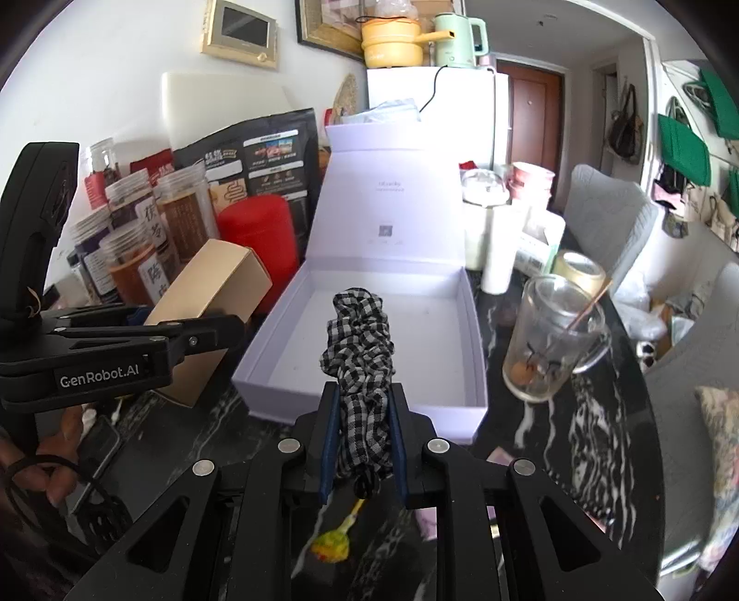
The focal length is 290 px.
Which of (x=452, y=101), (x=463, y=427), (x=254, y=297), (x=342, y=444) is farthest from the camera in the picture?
(x=452, y=101)

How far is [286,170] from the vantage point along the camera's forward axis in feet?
1.276

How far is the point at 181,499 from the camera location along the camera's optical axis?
4.8cm

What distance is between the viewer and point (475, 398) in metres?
0.230

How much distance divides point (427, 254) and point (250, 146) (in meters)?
0.314

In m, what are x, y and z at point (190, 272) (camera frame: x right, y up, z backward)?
(-0.110, 0.028, -0.156)

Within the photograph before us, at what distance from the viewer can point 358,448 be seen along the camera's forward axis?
9.0 centimetres

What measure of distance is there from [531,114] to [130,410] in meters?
4.188

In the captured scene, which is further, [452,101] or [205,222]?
[452,101]

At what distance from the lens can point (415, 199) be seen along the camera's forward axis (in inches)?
15.51

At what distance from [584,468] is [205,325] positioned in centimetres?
33.3

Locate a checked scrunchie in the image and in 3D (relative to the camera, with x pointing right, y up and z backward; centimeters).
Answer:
(360,342), at (-0.1, -1.2, -12.7)

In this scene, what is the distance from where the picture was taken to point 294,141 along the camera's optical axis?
37.0 cm

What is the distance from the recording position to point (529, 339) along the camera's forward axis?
8.71 inches

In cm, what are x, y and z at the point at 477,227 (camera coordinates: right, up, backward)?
(17.4, 13.5, -39.7)

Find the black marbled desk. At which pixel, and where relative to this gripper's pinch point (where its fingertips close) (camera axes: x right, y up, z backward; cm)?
(578,416), offset (23.2, -7.3, -10.0)

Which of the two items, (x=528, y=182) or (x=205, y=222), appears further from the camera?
(x=528, y=182)

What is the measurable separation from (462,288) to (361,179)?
0.774 feet

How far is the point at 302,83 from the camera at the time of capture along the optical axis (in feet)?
1.948
